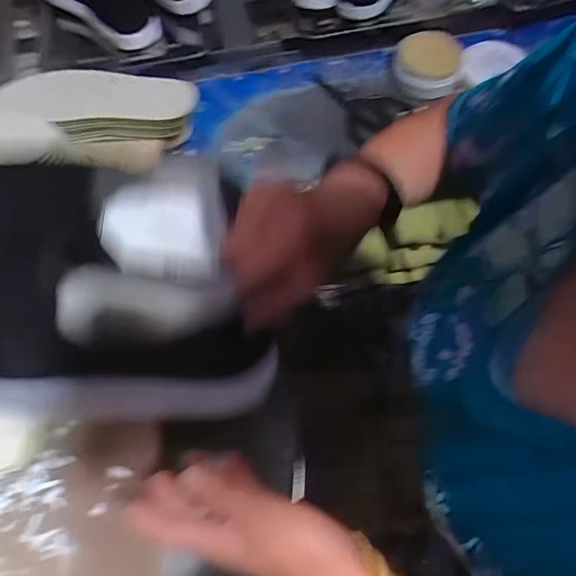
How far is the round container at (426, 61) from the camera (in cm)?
66.1
